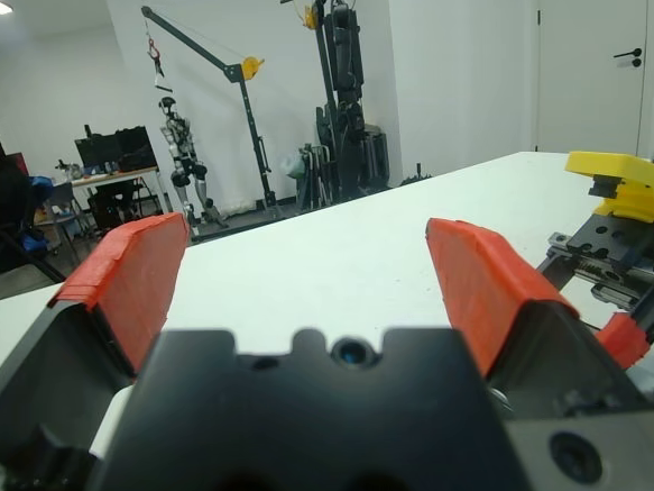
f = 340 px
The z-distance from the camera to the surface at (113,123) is 11 ft.
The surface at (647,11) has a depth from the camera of 6 ft.
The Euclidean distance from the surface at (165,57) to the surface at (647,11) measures 10 ft.
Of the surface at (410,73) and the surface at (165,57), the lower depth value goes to the surface at (410,73).
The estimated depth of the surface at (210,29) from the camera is 9 ft.
